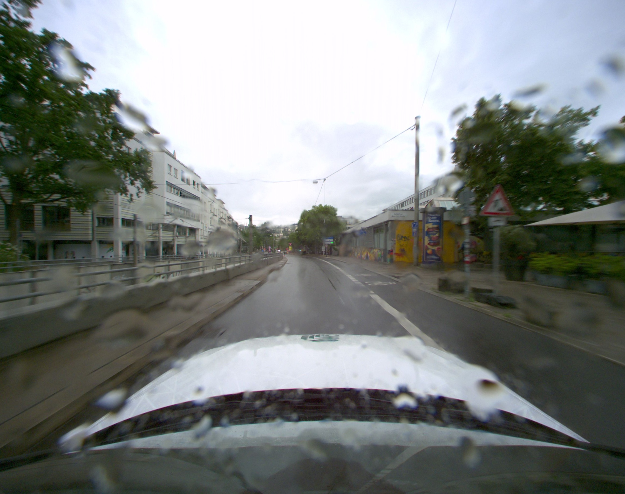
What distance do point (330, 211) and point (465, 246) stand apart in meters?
43.0

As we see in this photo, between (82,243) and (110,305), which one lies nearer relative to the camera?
(110,305)

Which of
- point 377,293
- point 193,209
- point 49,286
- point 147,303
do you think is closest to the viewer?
point 147,303

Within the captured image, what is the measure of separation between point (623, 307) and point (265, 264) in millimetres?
17715

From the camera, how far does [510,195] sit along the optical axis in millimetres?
14104

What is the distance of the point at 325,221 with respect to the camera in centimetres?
5965

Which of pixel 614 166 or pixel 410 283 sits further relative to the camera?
pixel 614 166

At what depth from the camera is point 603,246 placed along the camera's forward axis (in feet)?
66.7

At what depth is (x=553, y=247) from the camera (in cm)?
2034

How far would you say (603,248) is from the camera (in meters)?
20.3

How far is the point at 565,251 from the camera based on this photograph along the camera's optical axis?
789 inches

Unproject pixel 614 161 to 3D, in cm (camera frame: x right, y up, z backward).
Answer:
(1617, 449, -1269)

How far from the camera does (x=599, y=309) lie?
5.35m

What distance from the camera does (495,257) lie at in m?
20.2

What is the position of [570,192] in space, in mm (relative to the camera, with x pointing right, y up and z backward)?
(16376, 3358, -15105)

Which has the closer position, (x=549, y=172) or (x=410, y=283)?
(x=410, y=283)

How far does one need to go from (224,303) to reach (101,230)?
34365 millimetres

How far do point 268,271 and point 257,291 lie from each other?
6.04 m

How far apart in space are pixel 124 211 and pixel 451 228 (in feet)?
127

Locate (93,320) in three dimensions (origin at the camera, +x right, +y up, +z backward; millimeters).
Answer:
(-3904, -1291, -4094)

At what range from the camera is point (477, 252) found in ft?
67.1

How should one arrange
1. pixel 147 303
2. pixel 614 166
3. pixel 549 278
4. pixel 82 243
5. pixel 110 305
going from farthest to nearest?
pixel 82 243 > pixel 614 166 > pixel 549 278 > pixel 147 303 > pixel 110 305

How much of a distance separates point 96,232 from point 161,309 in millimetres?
34008
